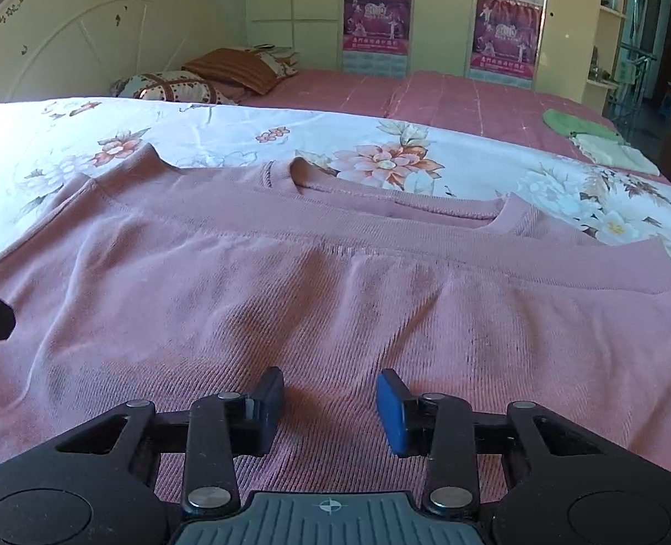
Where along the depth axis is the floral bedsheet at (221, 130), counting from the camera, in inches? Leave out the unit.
14.9
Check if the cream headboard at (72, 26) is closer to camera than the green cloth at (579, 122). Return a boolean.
true
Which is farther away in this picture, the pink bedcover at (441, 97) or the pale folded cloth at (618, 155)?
pink bedcover
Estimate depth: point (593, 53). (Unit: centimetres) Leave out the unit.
196.2
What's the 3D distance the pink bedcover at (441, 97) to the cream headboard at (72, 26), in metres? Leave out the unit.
1.291
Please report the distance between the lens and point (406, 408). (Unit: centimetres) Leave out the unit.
9.7
